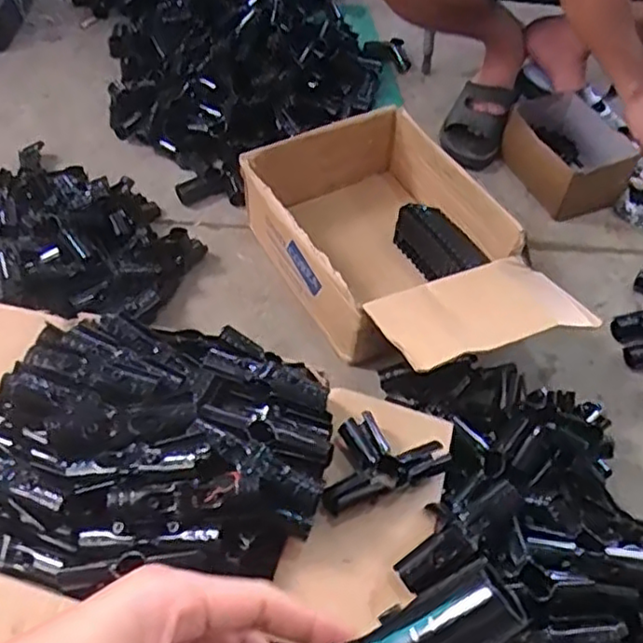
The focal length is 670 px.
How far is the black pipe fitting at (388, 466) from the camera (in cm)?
66.7
